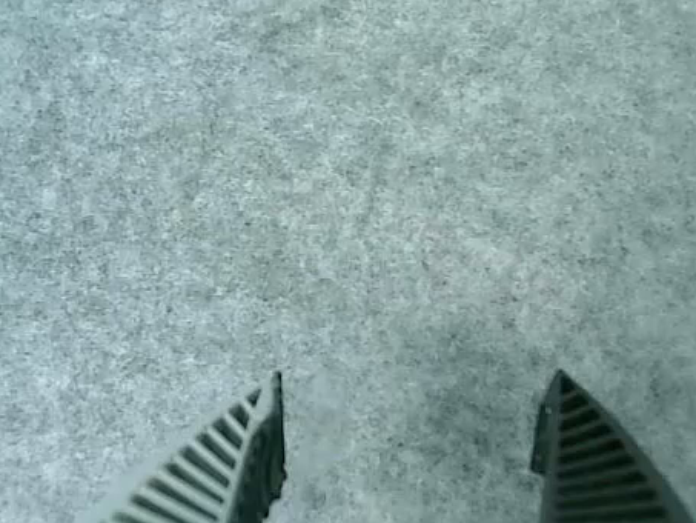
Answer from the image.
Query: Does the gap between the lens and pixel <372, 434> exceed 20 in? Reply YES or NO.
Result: NO
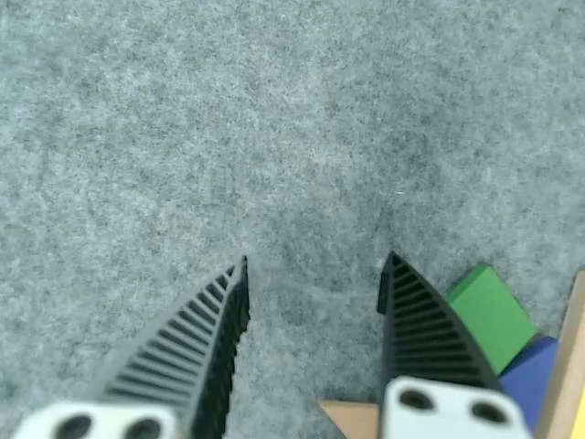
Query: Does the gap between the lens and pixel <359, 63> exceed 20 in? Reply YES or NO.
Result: NO
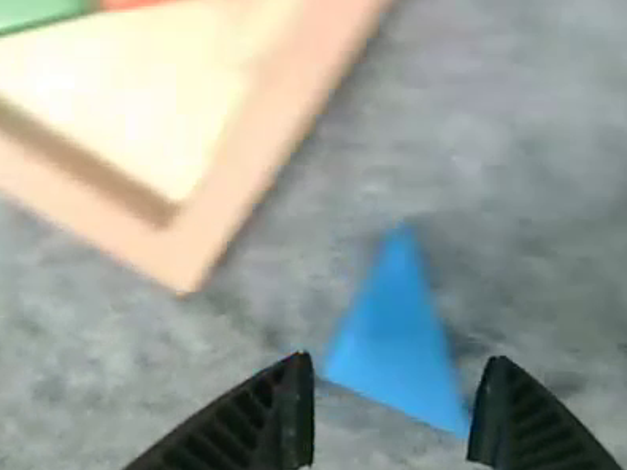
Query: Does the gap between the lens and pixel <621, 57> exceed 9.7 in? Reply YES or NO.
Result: NO
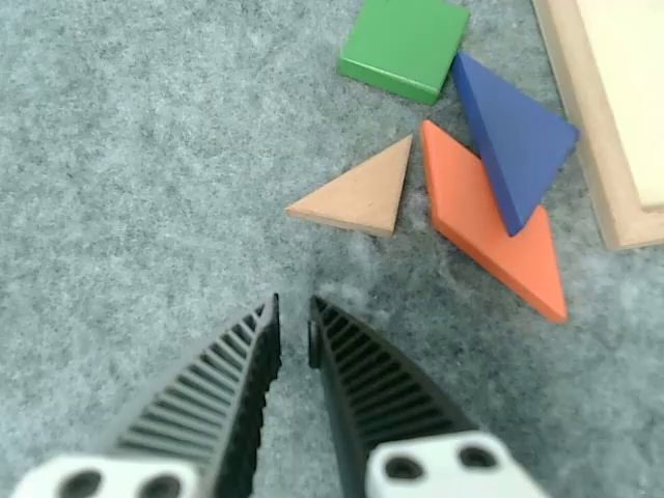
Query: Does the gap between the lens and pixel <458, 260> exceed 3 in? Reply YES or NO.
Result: YES
